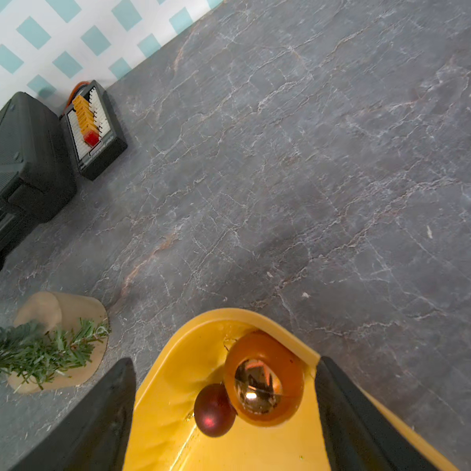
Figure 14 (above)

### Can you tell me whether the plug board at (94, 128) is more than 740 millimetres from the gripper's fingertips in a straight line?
No

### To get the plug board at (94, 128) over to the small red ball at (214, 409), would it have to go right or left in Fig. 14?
Right

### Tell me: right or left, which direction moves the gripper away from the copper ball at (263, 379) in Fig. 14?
Left

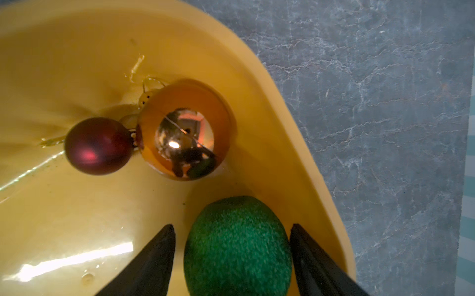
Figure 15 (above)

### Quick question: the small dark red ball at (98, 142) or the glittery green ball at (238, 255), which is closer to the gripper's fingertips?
The glittery green ball

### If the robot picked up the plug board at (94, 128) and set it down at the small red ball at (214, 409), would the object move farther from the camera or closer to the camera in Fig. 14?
Closer

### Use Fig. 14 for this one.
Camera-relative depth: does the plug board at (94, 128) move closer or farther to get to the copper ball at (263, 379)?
Closer

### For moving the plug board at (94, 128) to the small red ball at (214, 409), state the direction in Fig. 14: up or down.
Down

